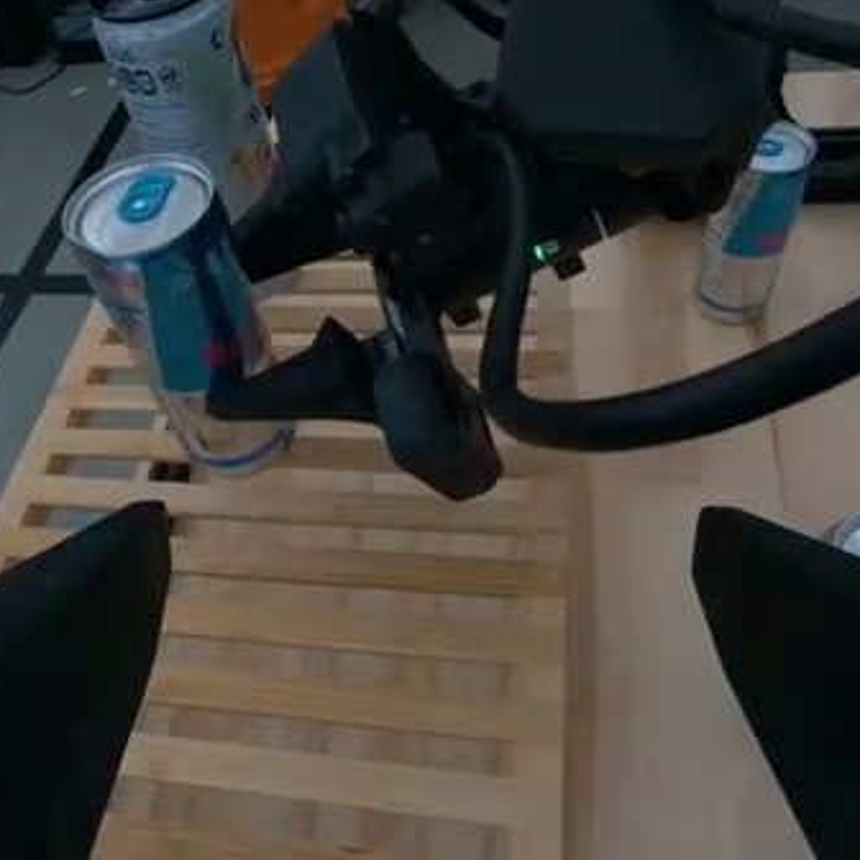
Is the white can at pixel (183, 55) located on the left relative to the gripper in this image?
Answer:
Yes.
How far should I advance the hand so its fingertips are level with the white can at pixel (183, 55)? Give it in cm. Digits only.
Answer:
25.3
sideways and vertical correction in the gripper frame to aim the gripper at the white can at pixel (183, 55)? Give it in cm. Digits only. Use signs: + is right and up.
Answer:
[-8.8, 7.5]
